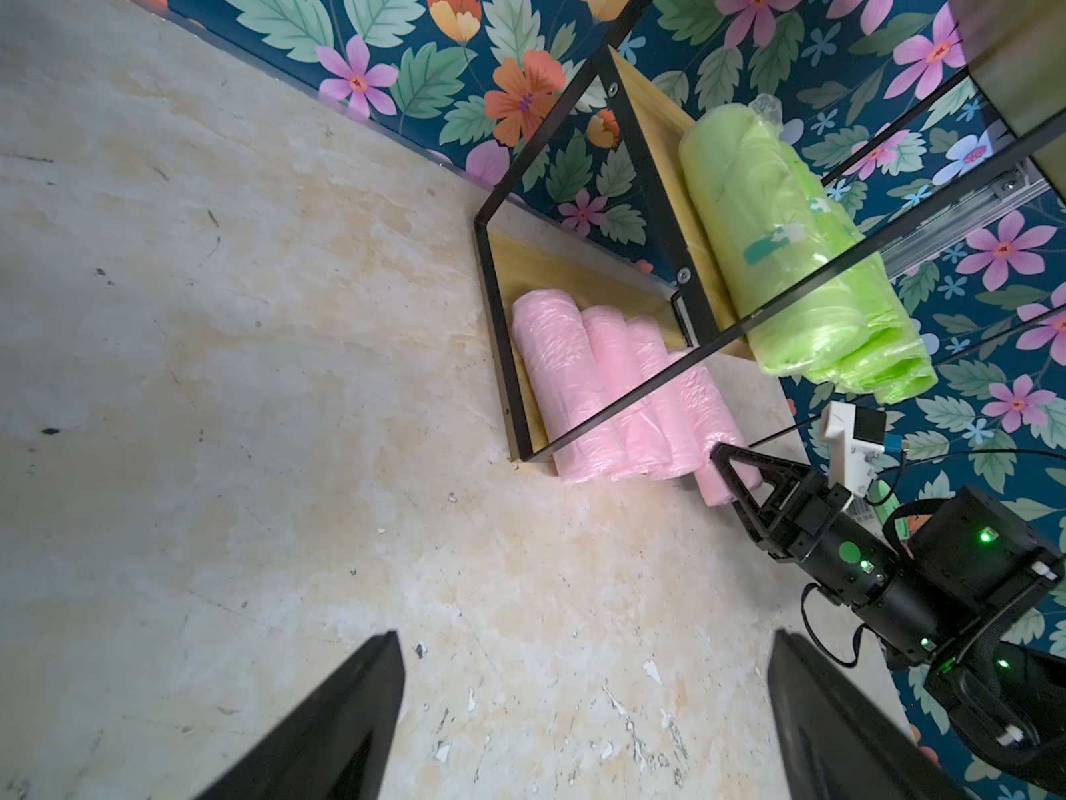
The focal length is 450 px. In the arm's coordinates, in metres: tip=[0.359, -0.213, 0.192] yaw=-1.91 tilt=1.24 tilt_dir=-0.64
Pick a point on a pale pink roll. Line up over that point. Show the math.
Pale pink roll: pixel (551, 340)
Going straight down, the gripper lands at: (336, 720)
Offset right in the image ≈ 0.059 m
Offset up in the image ≈ 0.216 m
Image right, in the arm's axes = (cos(yaw), sin(yaw)) = (cos(-1.91), sin(-1.91)) = (-0.333, -0.943)
Image up, in the arm's axes = (-sin(yaw), cos(yaw)) = (0.943, -0.333)
Move = offset right × image right + offset up × image up = 0.059 × (-0.333, -0.943) + 0.216 × (0.943, -0.333) = (0.184, -0.128) m
Target = tip + move = (0.359, -0.213) + (0.184, -0.128) = (0.543, -0.341) m
Distance to move = √(0.184² + (-0.128)²) = 0.224 m
Already lined up (within 0.02 m)? 0.224 ≥ 0.02, so no
